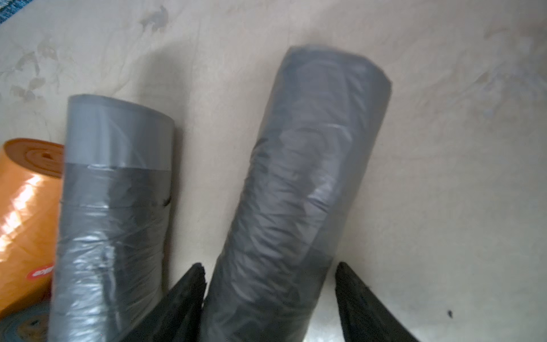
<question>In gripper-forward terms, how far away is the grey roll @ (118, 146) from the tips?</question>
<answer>0.021 m</answer>
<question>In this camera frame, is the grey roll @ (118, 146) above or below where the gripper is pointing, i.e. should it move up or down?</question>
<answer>up</answer>
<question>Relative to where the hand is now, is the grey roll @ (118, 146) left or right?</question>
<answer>left</answer>
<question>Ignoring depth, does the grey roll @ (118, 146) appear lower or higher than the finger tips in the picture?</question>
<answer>higher</answer>
